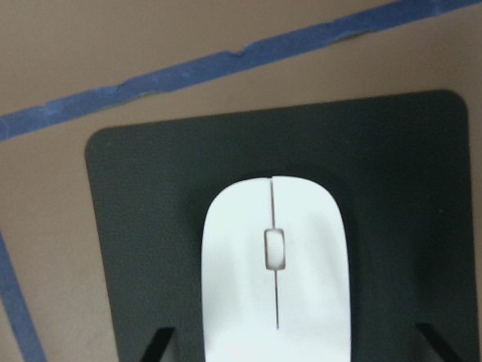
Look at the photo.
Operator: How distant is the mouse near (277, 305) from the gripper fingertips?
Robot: 1.6 centimeters
